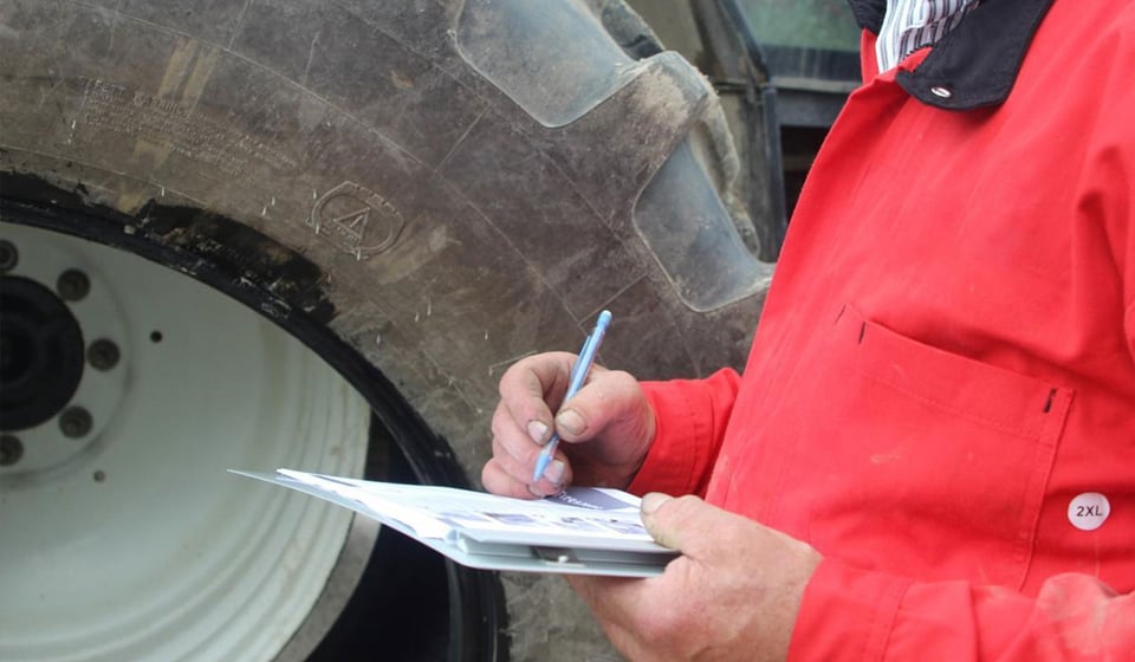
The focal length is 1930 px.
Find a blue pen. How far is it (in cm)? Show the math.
Pixel: (575, 384)
Edge pixels: (534, 481), (607, 311)
Span in the image = sqrt((607 - 534)**2 + (481 - 311)**2) = 185 px
Physical span ~ 13.8 cm
Distance from the camera = focal length * physical span / span in the image = 1930 * 13.8 / 185 = 144.0 cm
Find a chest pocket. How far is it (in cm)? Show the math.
Pixel: (929, 459)
Edge pixels: (828, 359), (1031, 544)
Span in the image = sqrt((1031 - 828)**2 + (544 - 359)**2) = 275 px
Physical span ~ 17.5 cm
Distance from the camera = focal length * physical span / span in the image = 1930 * 17.5 / 275 = 122.8 cm
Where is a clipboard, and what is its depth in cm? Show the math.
Pixel: (503, 523)
Edge pixels: (229, 469), (676, 555)
Span in the image = sqrt((676 - 229)**2 + (555 - 469)**2) = 455 px
Physical span ~ 28.5 cm
Distance from the camera = focal length * physical span / span in the image = 1930 * 28.5 / 455 = 120.9 cm
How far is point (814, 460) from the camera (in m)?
1.292
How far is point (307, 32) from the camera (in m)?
1.528
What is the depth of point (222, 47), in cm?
151.0
